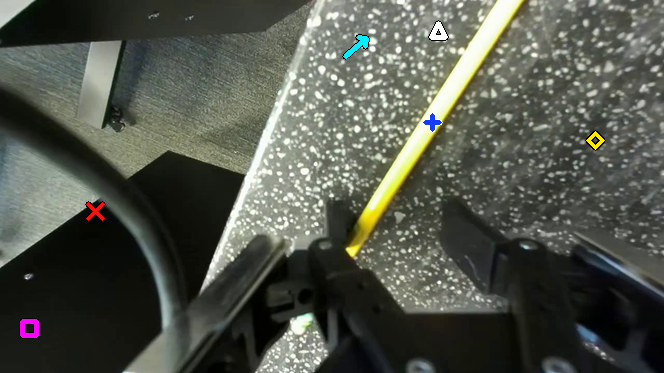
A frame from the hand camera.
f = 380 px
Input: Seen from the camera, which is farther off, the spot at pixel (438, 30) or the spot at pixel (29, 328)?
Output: The spot at pixel (29, 328) is more distant.
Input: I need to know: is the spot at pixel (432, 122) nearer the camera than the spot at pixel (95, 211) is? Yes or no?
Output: Yes
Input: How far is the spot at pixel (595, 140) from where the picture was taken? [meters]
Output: I'd say 0.154 metres.
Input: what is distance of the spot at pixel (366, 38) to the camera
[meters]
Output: Its depth is about 0.143 metres.
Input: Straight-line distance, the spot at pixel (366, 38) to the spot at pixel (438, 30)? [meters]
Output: About 0.026 metres apart.
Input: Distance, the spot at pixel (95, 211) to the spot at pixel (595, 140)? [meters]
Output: Best guess: 0.742 metres.
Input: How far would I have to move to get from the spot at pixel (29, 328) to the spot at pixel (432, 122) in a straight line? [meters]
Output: Close to 0.526 metres.
